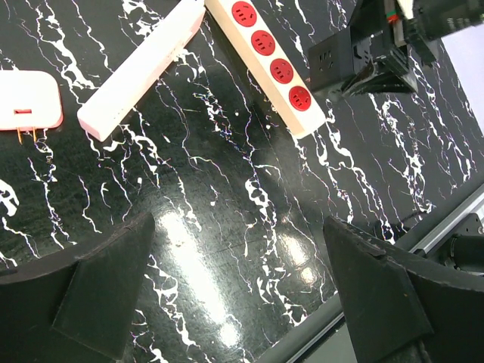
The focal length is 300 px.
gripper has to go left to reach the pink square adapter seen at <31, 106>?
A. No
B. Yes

B

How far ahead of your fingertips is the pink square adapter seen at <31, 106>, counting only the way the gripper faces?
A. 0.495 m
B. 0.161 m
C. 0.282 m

B

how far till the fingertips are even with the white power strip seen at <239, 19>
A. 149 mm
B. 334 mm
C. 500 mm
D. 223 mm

B

